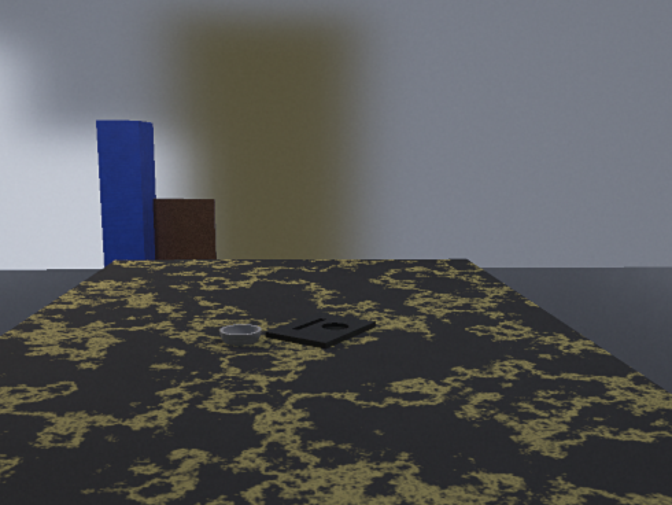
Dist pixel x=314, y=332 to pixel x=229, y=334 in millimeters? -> 119 mm
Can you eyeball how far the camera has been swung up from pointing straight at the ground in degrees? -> 81°
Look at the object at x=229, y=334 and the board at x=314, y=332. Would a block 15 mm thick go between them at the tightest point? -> no
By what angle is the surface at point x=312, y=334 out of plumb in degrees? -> 86°
